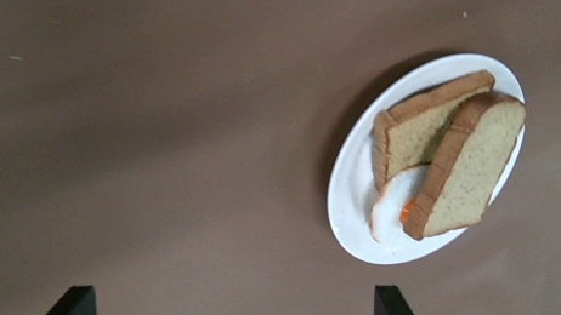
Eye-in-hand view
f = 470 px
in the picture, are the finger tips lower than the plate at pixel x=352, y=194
Yes

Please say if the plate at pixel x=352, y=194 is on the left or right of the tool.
Right

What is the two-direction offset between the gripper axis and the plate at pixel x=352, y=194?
Right: 88 millimetres; down: 29 millimetres

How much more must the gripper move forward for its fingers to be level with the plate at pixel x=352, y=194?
258 millimetres

